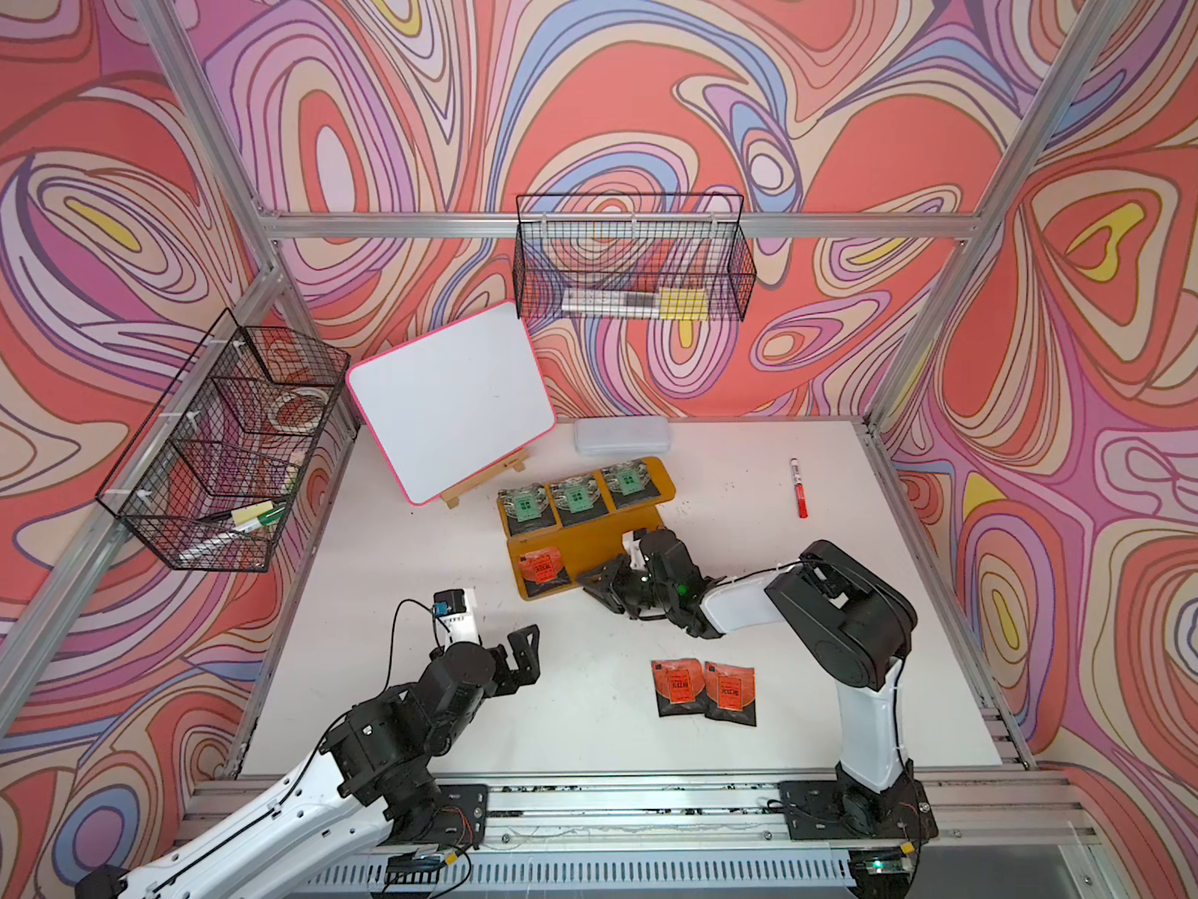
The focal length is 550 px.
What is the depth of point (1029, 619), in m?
0.833
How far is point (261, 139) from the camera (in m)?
0.820
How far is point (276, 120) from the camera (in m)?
0.806
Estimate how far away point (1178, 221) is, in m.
0.622
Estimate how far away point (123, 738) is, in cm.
65.2
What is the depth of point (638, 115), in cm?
81.4
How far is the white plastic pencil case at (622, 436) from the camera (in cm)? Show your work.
Actual size ≈ 21.1 cm
Endpoints: (573, 436), (671, 436)
Apparent size = 671 - 573 = 98 px
Distance from the camera = focal length * actual size / apparent size = 550 * 21.1 / 98 = 118.4 cm
